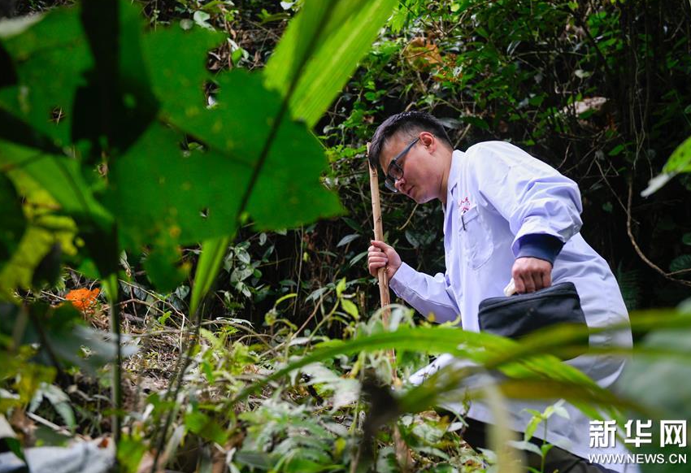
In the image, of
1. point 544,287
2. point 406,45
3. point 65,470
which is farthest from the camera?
point 406,45

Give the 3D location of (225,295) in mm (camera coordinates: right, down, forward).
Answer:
(-610, 300, 3213)

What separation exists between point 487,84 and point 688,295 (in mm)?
1479

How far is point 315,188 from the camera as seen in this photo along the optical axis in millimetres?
620

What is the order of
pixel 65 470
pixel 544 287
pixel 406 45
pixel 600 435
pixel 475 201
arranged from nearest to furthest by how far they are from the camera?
pixel 65 470 < pixel 600 435 < pixel 544 287 < pixel 475 201 < pixel 406 45

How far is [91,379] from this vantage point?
0.68m

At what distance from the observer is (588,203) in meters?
3.52

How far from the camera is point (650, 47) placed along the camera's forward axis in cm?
326

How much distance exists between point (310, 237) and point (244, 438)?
122 inches

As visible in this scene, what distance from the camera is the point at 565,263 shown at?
200 cm

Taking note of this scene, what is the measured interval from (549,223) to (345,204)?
6.44ft

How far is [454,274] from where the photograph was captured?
240 centimetres

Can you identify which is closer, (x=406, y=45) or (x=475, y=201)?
(x=475, y=201)

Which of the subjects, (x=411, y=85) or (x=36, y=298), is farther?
(x=411, y=85)

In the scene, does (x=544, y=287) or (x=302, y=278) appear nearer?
(x=544, y=287)

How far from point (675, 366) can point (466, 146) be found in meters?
3.29

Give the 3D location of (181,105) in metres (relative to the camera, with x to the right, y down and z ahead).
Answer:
(-0.15, -0.12, 0.57)

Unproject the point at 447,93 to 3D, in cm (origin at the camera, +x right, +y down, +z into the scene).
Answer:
(57, -80, 351)

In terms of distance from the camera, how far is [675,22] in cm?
322

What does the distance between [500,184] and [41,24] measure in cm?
173

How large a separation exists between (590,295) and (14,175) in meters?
1.74

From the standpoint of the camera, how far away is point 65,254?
581mm

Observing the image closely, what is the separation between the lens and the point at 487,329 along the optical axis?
1642 mm
